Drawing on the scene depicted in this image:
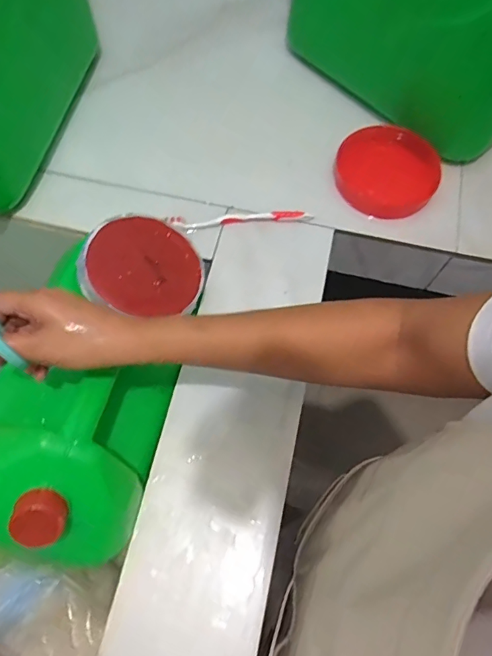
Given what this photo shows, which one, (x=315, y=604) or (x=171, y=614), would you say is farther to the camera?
(x=171, y=614)

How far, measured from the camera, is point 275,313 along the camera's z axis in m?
0.383

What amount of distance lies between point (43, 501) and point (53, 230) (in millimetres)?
332

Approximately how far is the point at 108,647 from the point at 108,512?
111 mm

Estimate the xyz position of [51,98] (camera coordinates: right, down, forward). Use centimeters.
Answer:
(-21.7, -25.7, 54.0)

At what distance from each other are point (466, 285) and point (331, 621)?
46.1cm

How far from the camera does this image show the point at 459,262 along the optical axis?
0.581 m

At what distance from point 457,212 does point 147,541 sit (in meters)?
0.496

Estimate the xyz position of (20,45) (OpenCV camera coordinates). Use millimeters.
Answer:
(-221, -277, 473)

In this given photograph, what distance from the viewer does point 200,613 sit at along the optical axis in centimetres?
41.4

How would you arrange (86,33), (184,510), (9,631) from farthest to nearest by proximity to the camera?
(9,631)
(86,33)
(184,510)

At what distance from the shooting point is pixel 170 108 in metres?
0.802

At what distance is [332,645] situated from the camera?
0.285 meters

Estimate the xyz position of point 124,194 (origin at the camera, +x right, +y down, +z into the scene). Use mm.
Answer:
(-149, -163, 592)

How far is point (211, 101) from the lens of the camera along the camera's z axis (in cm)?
77.1

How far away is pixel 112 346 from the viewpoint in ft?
1.192

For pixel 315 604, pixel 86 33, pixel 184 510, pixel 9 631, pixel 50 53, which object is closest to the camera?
pixel 315 604

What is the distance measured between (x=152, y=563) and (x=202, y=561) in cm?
4.4

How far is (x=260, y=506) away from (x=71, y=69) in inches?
20.57

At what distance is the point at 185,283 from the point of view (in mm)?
483

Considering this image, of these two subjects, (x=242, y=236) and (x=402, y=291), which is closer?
(x=242, y=236)

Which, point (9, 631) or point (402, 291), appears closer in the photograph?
point (402, 291)

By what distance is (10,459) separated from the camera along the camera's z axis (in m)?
0.376
